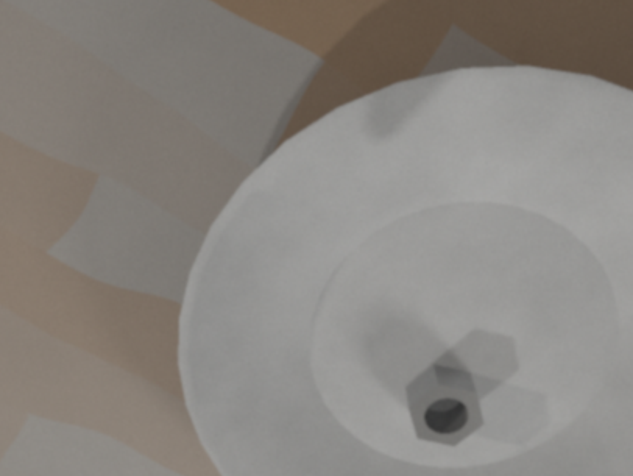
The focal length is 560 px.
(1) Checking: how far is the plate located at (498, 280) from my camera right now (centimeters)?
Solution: Roughly 19.7 cm
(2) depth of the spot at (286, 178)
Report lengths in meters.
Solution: Roughly 0.172 m
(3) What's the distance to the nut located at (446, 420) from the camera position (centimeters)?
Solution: Roughly 21.2 cm
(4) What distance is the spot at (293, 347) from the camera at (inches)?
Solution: Roughly 8.2 in
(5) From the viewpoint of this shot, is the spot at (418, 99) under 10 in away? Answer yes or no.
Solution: Yes
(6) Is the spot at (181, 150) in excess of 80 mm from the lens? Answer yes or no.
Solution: Yes
